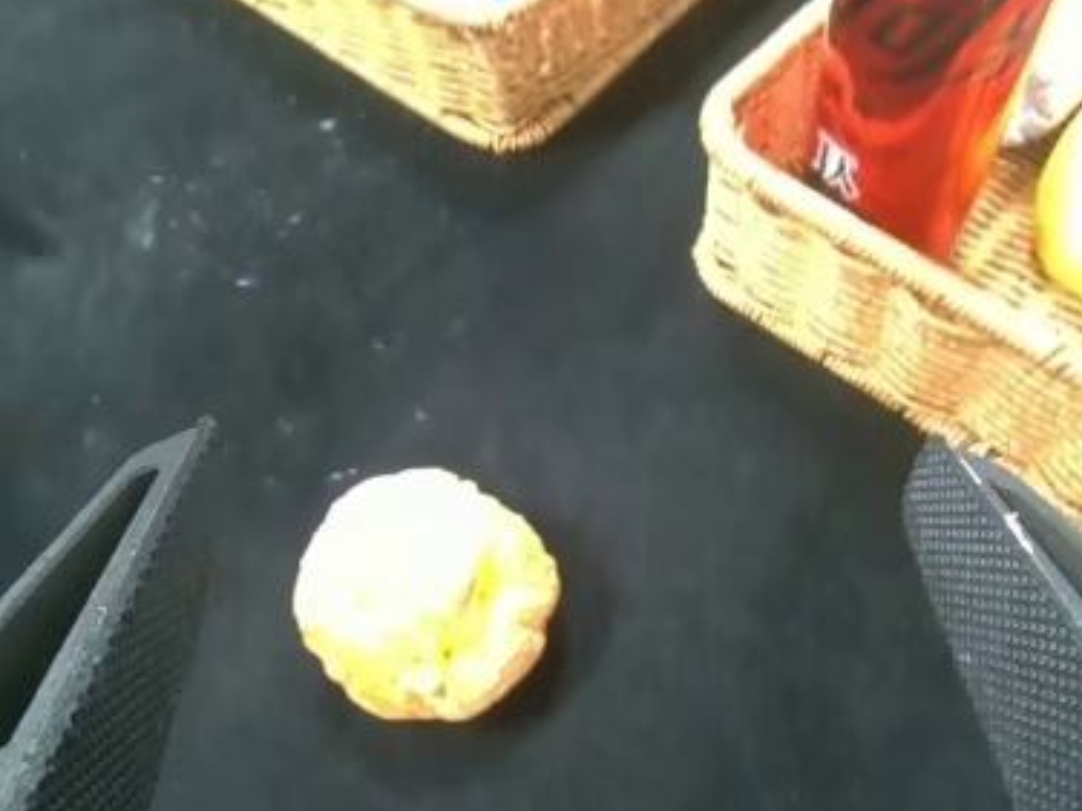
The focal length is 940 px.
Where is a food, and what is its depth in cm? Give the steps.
Pixel: (430, 582)
Edge pixels: (317, 529), (528, 669)
Span in pixels = √((528 − 317)² + (669 − 529)²) = 253 px
Physical span ≈ 7.5 cm
Depth = focal length × physical span ÷ span in pixels = 940 × 7.5 ÷ 253 = 27.9 cm
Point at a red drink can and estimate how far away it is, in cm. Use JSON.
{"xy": [928, 50], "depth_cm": 23.7}
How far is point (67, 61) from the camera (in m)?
0.469
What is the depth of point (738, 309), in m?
0.341
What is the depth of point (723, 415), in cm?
32.6
